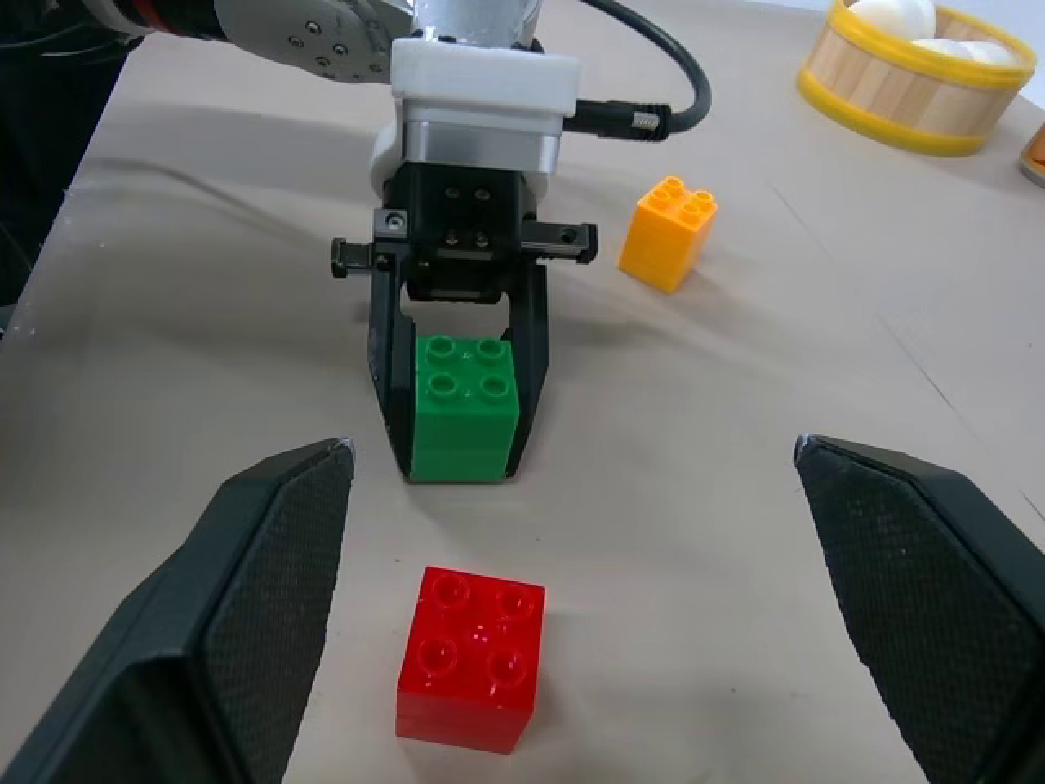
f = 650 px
1. Reading the picture like a line of English text, which of the small yellow-orange studded plastic cube at (673, 219) or the green cube at (466, 396) would you reach first?
The green cube
2. In the picture, if the green cube at (466, 396) slid a little to the right, would the sideways gap between the green cube at (466, 396) and the small yellow-orange studded plastic cube at (673, 219) widen?
No
